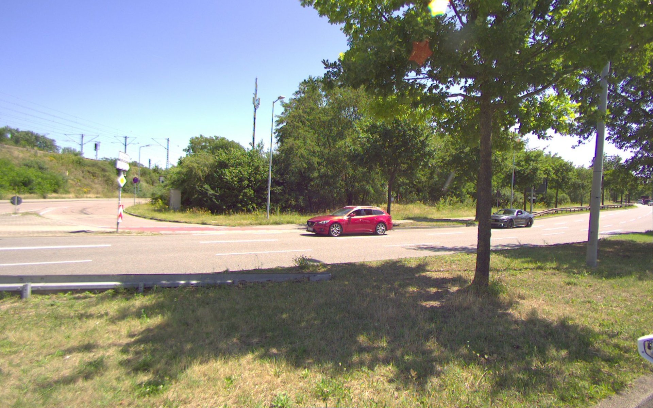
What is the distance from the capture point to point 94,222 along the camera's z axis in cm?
1841

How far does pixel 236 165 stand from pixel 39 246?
19199 millimetres

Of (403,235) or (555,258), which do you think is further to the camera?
(403,235)

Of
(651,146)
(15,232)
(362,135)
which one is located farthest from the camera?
(362,135)

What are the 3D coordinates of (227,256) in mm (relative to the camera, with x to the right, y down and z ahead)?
(-2630, 1255, 8673)

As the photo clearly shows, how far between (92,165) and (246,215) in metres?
45.1

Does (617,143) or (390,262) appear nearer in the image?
(390,262)

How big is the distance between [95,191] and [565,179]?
65001mm

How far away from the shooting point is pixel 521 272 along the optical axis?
7.23m

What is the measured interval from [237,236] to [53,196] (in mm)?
36191

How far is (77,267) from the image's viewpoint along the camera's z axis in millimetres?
7009

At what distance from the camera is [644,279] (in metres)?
6.36

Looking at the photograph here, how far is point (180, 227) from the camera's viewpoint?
17.3 m

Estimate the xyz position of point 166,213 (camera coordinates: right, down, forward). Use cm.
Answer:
(-1246, 47, 2564)

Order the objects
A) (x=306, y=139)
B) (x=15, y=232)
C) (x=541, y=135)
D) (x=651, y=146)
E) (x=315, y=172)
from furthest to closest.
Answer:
(x=306, y=139) > (x=315, y=172) > (x=15, y=232) > (x=651, y=146) > (x=541, y=135)

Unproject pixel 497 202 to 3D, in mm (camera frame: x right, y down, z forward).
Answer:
(24585, -540, 48893)

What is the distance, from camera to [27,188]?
121 ft

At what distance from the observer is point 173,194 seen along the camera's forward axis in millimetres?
30786

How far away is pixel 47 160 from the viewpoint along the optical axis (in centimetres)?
4717

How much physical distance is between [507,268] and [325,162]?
24.9m

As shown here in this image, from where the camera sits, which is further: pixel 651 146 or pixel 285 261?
pixel 651 146

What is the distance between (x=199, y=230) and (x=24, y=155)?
44219 mm

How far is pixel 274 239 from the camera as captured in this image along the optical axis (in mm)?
13292
